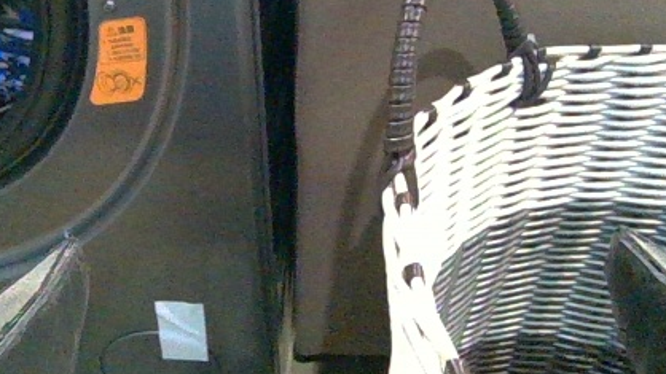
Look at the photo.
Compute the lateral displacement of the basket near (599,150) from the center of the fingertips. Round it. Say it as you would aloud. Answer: right eight inches
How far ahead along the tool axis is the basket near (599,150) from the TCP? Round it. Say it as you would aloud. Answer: ten inches
